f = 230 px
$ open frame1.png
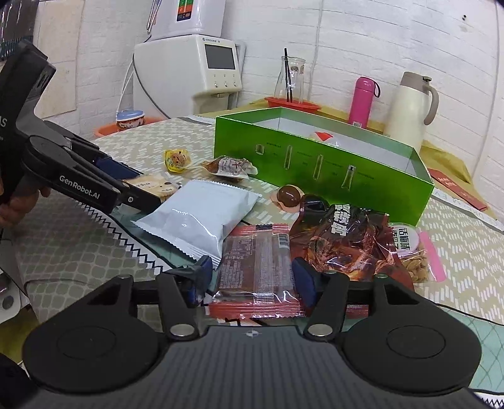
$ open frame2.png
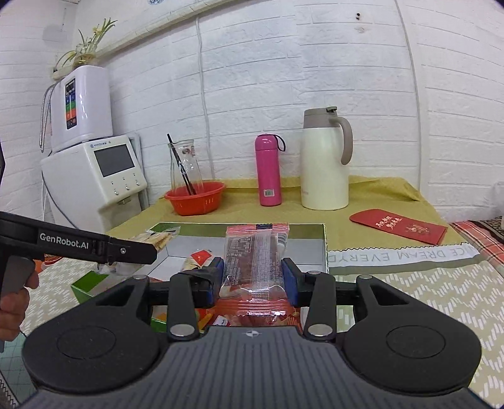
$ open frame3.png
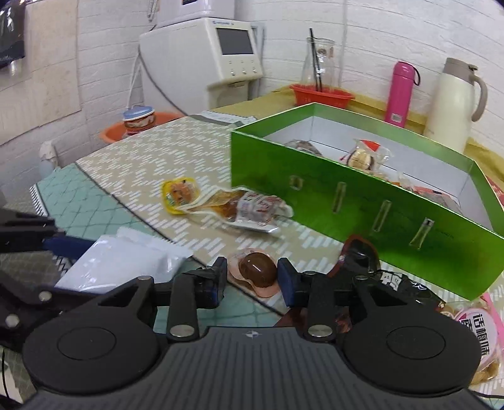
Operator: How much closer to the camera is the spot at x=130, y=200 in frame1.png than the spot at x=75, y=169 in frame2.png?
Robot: 44.9 centimeters.
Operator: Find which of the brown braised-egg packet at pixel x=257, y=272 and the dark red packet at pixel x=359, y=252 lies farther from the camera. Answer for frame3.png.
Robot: The dark red packet.
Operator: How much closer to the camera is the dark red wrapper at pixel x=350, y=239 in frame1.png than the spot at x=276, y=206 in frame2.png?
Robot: 47.8 centimeters.
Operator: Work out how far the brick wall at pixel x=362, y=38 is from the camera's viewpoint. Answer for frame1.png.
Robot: 57.6 centimeters.
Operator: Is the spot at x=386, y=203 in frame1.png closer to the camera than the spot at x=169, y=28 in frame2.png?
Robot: Yes.
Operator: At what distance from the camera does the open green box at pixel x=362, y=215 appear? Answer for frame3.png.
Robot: 16.8 centimeters.
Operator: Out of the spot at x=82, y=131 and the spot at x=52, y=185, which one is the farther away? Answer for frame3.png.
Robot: The spot at x=82, y=131.
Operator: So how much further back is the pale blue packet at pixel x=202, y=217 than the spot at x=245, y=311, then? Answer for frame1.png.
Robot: 6.3 centimeters.
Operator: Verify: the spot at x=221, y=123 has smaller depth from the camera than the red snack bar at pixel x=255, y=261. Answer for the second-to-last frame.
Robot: No.
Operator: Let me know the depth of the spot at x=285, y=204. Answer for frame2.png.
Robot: 66.6 centimeters.
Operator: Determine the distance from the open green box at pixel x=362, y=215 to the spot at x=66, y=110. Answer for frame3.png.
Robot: 101.2 centimeters.
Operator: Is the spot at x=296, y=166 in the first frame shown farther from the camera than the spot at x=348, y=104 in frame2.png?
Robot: No.
